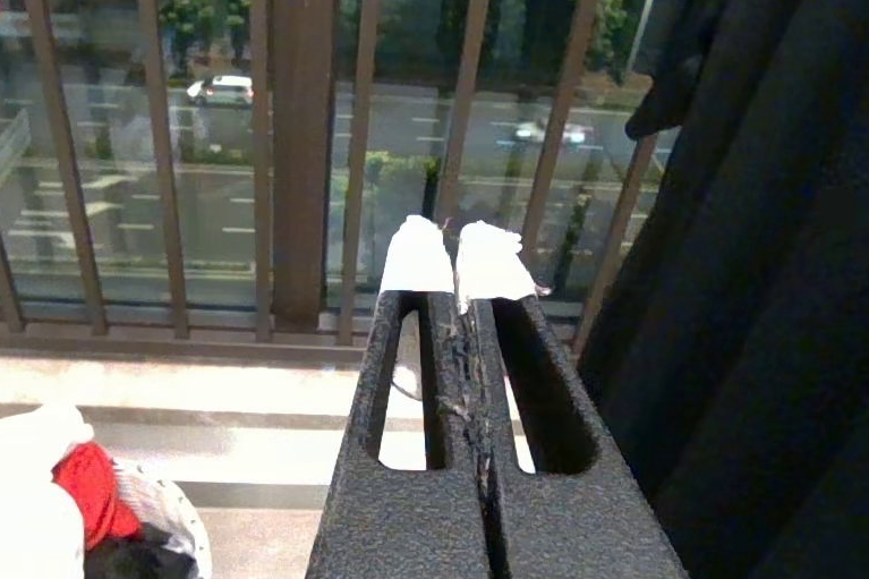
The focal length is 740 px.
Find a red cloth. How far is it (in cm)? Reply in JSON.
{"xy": [85, 478], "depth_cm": 84.7}
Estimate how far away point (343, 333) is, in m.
1.130
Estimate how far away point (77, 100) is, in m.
0.951
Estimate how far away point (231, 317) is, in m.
1.150
